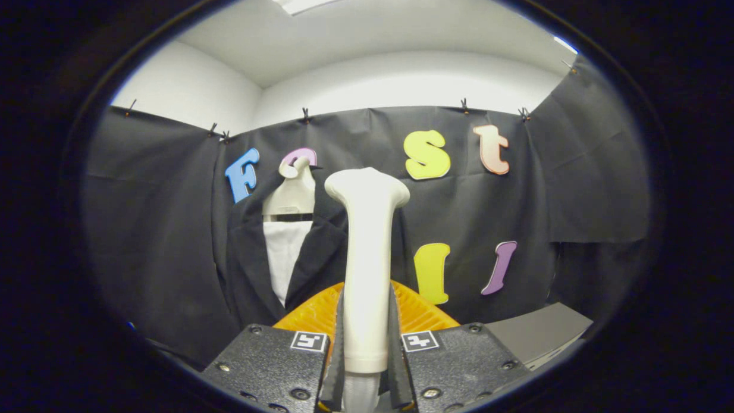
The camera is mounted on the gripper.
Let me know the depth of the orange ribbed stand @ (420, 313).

9.2 centimetres, roughly.

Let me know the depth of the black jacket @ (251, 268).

30.6 centimetres, roughly.

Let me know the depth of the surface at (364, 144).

81.0 centimetres, roughly.

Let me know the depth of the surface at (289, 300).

28.4 centimetres, roughly.

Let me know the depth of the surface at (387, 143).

78.0 centimetres, roughly.

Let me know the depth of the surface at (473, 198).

66.8 centimetres, roughly.

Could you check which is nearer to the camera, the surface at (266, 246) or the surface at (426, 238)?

Looks like the surface at (266, 246).

